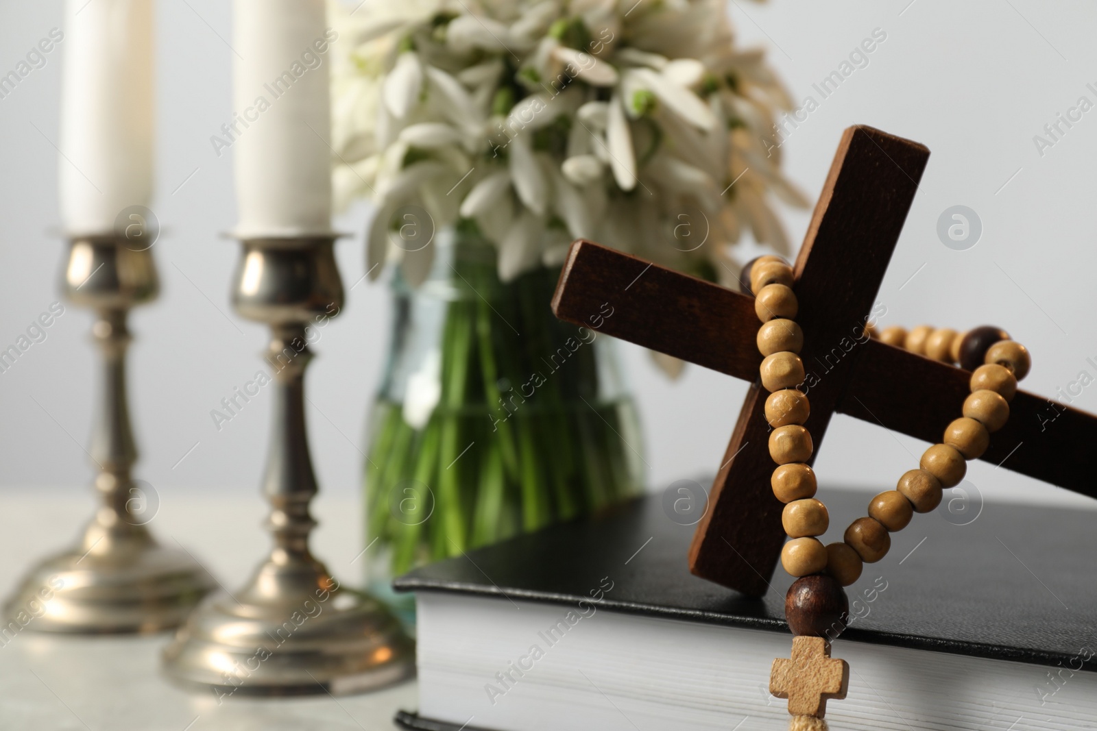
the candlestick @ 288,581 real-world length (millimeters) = 119
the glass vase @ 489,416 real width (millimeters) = 81
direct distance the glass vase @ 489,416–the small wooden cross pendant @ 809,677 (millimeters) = 158
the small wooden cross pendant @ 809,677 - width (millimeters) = 17
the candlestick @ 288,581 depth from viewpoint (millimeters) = 427
